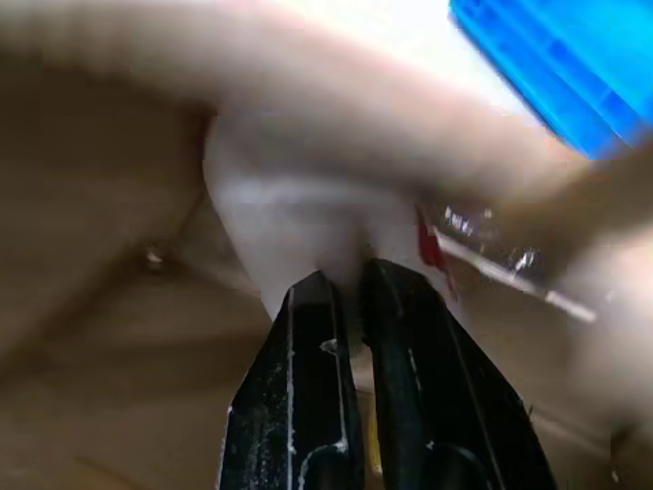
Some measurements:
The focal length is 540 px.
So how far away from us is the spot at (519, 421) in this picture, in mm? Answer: Measured from the camera, the spot at (519, 421) is 69 mm away.
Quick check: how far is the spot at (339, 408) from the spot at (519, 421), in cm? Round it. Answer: Measured point to point, the spot at (339, 408) and the spot at (519, 421) are 2 cm apart.
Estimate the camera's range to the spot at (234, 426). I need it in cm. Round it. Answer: In camera coordinates, the spot at (234, 426) has a depth of 7 cm.
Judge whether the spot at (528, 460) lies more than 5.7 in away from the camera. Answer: no
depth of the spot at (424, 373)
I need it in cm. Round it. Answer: Seen from the camera, the spot at (424, 373) lies at a depth of 7 cm.
